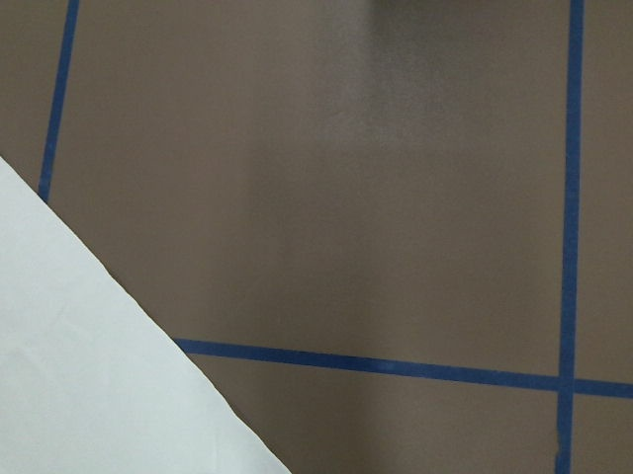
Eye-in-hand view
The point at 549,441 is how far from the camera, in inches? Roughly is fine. Approximately 12in.
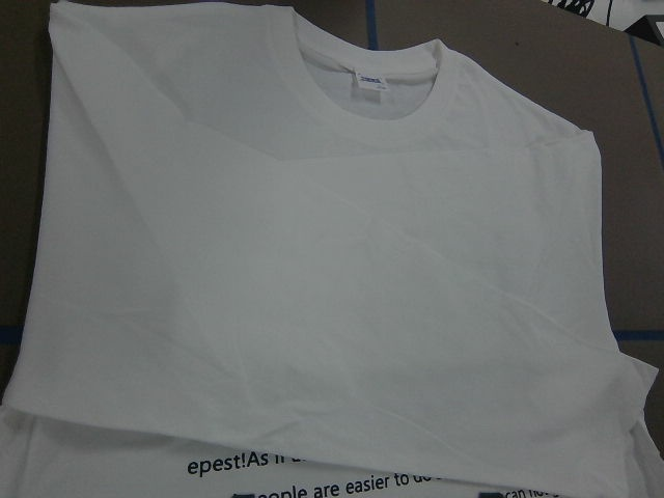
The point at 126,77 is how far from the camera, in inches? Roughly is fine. Approximately 13in.
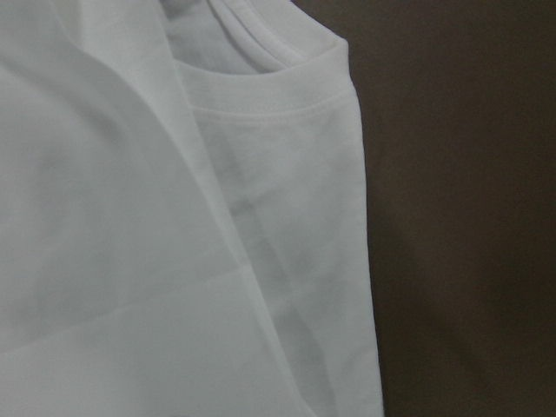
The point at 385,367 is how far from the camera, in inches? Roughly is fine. Approximately 7in.
